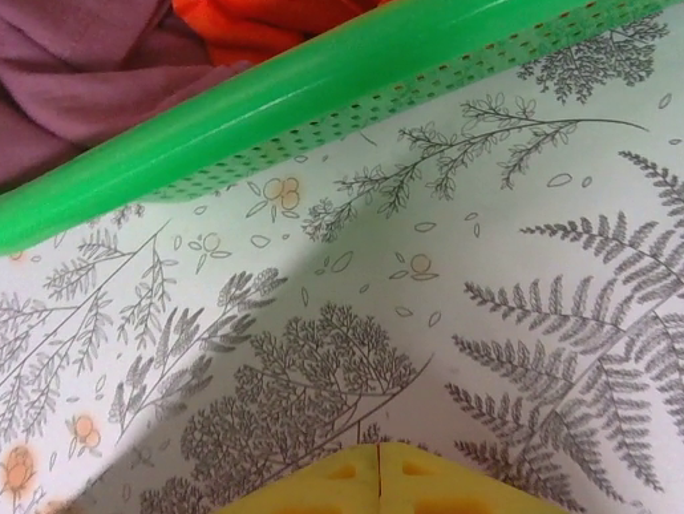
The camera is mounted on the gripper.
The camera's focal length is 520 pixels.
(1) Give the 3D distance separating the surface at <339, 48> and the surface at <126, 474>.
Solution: That's roughly 211 millimetres.
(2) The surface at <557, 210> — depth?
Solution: It's about 183 millimetres away.
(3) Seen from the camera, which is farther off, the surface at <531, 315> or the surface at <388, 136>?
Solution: Farther: the surface at <388, 136>
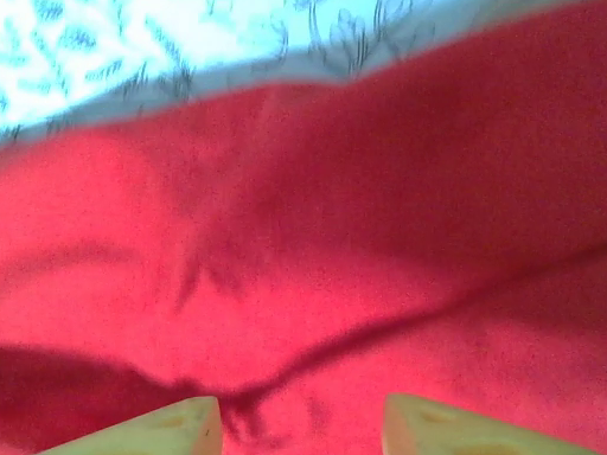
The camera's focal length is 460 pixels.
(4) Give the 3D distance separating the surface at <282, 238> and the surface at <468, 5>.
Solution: That's roughly 77 millimetres.
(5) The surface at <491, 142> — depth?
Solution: It's about 115 millimetres away.
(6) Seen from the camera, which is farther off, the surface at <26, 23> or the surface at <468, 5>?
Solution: Farther: the surface at <26, 23>
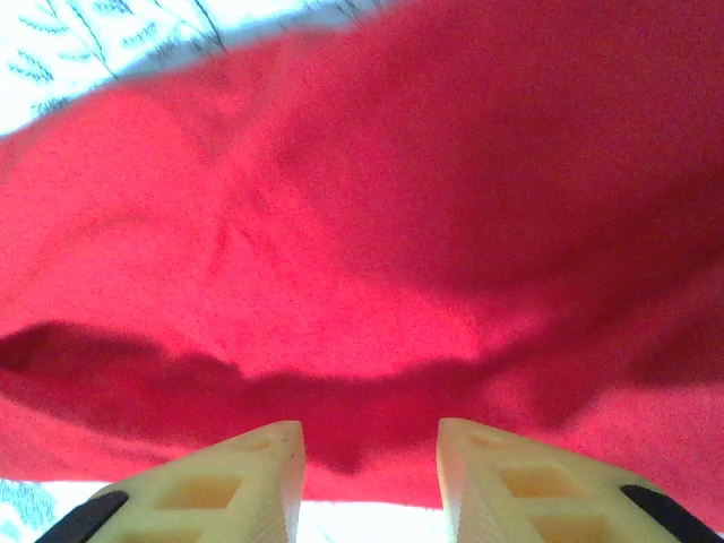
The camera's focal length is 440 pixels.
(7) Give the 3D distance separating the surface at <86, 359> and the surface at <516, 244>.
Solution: That's roughly 179 millimetres.
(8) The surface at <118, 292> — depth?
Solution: It's about 161 millimetres away.
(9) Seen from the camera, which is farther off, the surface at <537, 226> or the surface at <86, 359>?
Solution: Farther: the surface at <86, 359>
